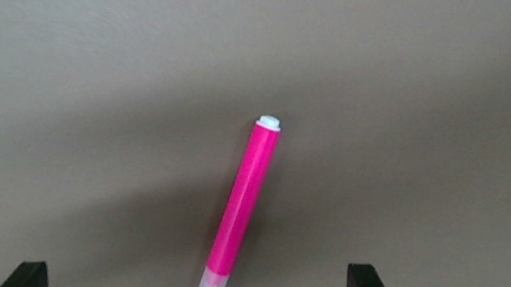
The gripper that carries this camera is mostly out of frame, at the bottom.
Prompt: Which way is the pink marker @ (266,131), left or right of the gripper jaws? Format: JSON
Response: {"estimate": "right"}

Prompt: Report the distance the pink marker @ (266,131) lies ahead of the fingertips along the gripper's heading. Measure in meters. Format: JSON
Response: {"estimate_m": 0.124}

